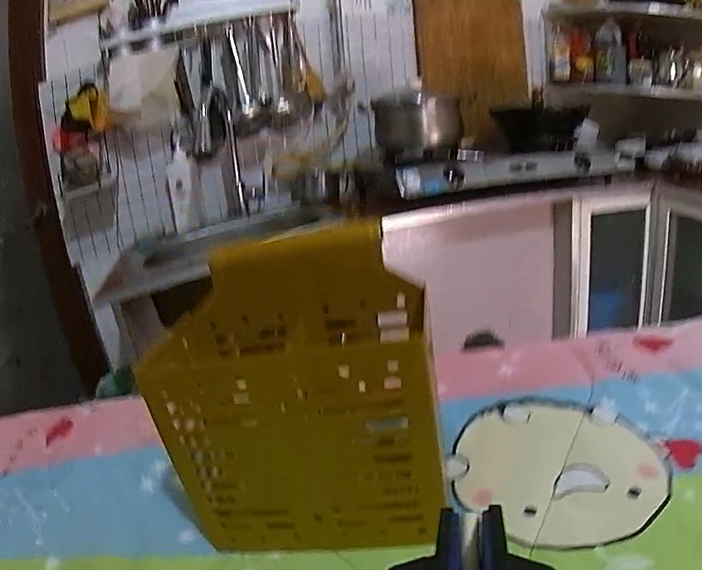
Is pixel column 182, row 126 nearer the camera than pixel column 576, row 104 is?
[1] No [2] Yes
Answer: 2
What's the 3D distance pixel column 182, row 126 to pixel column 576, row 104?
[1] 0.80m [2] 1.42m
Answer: 2
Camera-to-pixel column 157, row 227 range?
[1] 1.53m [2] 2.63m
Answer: 1
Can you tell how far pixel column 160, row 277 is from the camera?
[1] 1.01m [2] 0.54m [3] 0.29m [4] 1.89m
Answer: 1
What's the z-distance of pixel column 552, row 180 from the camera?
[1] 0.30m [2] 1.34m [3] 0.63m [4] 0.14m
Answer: 2
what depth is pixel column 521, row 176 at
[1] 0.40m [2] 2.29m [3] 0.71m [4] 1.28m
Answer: 4
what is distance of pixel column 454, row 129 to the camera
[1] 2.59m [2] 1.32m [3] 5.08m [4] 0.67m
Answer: 2
